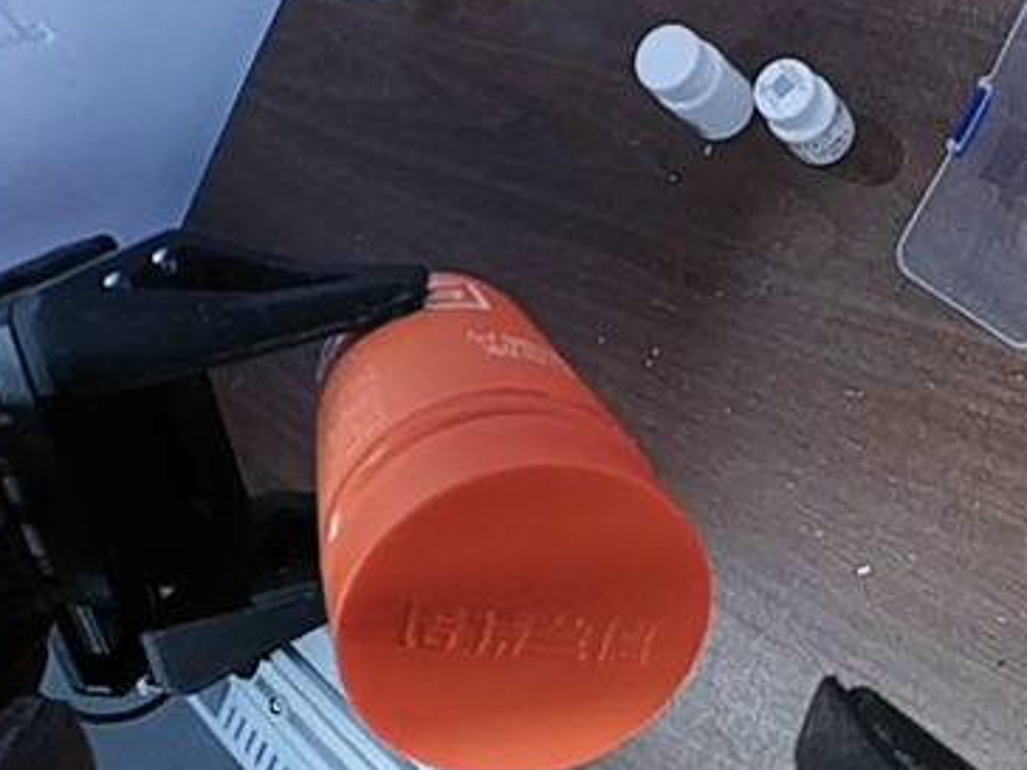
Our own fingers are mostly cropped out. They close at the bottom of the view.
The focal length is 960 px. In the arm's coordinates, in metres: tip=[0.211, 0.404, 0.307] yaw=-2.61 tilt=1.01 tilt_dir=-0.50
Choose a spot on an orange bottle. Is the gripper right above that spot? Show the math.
Orange bottle: at (512, 565)
Going straight down, the gripper lands at: (605, 727)
Error right in the picture ≈ -0.001 m
Error up in the picture ≈ 0.022 m
Picture right, in the arm's axes = (cos(yaw), sin(yaw)) = (cos(-2.61), sin(-2.61)) = (-0.862, -0.507)
Picture up, in the arm's axes = (-sin(yaw), cos(yaw)) = (0.507, -0.862)
Move = error right × picture right + error up × picture up = -0.001 × (-0.862, -0.507) + 0.022 × (0.507, -0.862) = (0.012, -0.018) m
Goal = tip + move = (0.211, 0.404) + (0.012, -0.018) = (0.223, 0.386) m
Length of the move = √(0.012² + (-0.018)²) = 0.022 m
Lined up (within 0.02 m)? 0.022 ≥ 0.02, so no
